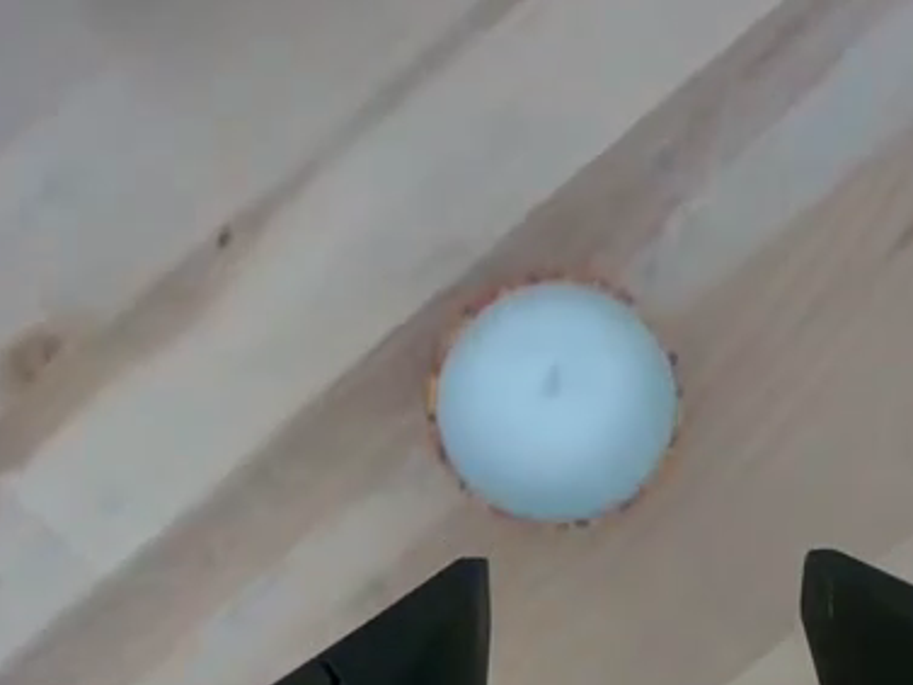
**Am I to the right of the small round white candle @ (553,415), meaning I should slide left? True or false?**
True

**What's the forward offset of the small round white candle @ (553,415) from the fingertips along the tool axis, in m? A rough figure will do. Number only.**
0.08

